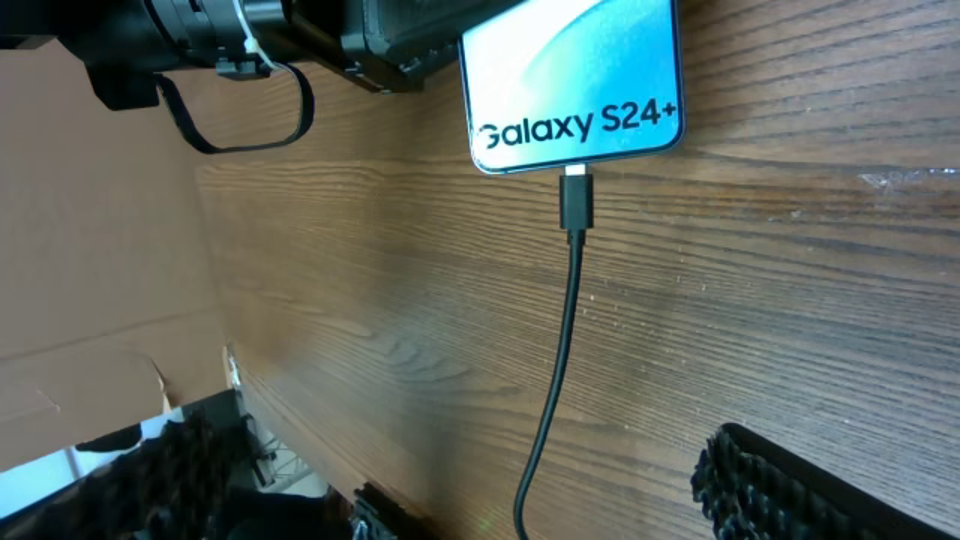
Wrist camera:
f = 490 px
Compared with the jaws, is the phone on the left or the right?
right

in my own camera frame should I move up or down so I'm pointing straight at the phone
up

